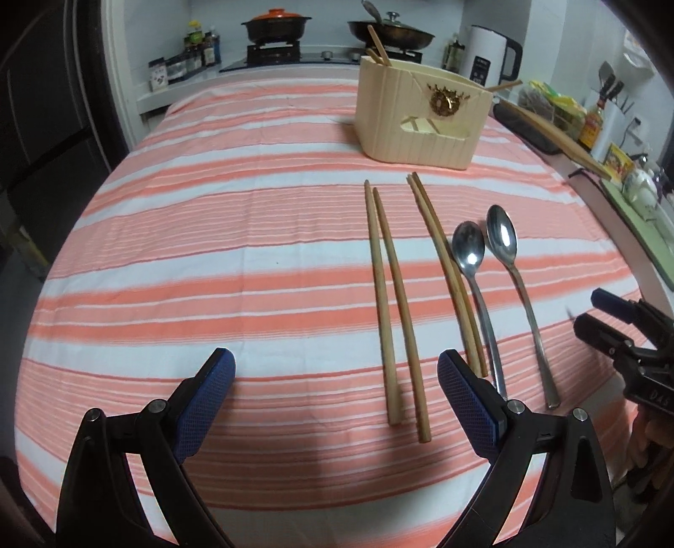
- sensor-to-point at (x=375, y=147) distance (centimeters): 28.8
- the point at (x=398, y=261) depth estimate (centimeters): 20.3
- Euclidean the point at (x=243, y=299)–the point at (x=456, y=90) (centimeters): 30.8
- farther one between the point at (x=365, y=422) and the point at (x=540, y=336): point at (x=540, y=336)
